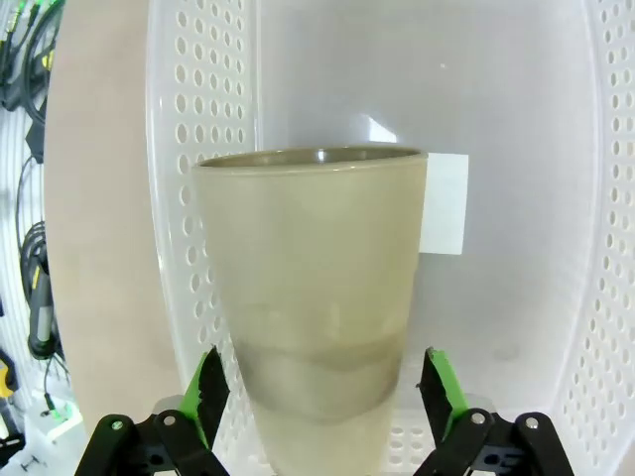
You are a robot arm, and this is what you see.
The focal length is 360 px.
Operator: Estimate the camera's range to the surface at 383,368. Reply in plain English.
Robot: The surface at 383,368 appears at a camera distance of 124 mm.
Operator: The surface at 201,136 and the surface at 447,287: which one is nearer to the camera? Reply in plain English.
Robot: Between the surface at 201,136 and the surface at 447,287, the one more in the foreground is the surface at 201,136.
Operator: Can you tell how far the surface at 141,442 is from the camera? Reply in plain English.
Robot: The range from the camera to the surface at 141,442 is 83 mm.
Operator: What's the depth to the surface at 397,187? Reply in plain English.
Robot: The picture puts the surface at 397,187 at a depth of 92 mm.
